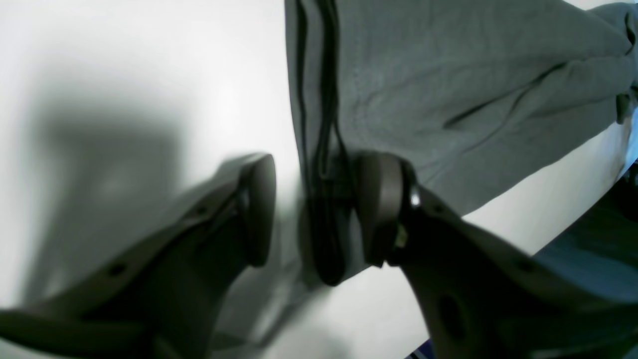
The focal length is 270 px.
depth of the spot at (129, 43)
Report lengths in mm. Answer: Roughly 83 millimeters.
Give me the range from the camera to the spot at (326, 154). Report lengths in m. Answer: Roughly 0.112 meters.
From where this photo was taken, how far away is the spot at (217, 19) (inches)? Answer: Roughly 3.6 inches.
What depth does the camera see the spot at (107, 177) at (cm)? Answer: Roughly 9.0 centimeters.
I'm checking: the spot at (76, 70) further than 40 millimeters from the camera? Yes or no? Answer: Yes.
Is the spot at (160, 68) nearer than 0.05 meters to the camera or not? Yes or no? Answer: No.
